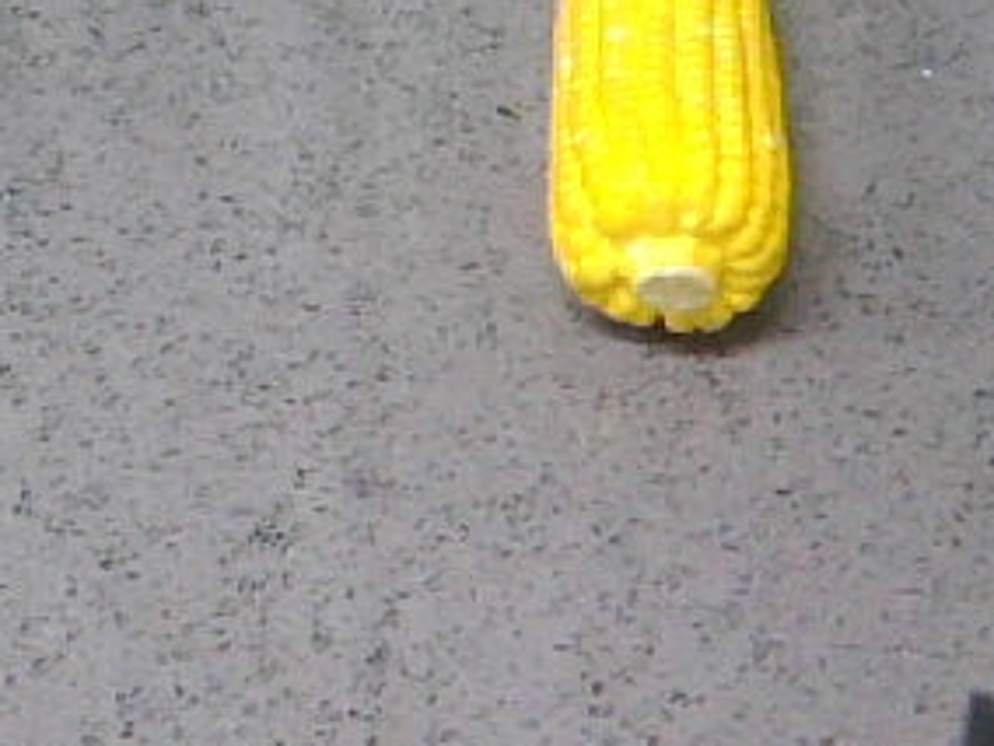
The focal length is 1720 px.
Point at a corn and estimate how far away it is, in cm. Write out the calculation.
Location: (670, 148)
Opposite edges: (554, 56), (775, 56)
Span in pixels = 775 - 554 = 221 px
Real span ≈ 4.8 cm
Distance = focal length × real span / span in pixels = 1720 × 4.8 / 221 = 37.4 cm
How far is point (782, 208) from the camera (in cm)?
35.8
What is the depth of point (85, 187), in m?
0.397
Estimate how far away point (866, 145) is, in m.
0.414
